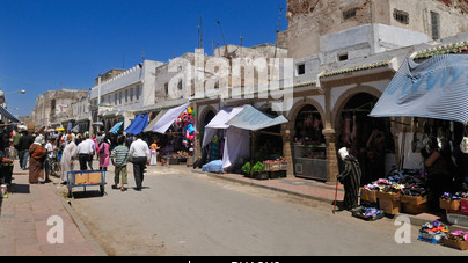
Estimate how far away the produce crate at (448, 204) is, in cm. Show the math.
Opposite edges: (439, 204), (460, 205)
Actual size: about 36.5 cm
Size in the image = sqrt((460 - 439)^2 + (205 - 204)^2) = 21 px
Focal length: about 350 px
Depth = focal length * actual size / size in the image = 350 * 36.5 / 21 = 608.3 cm
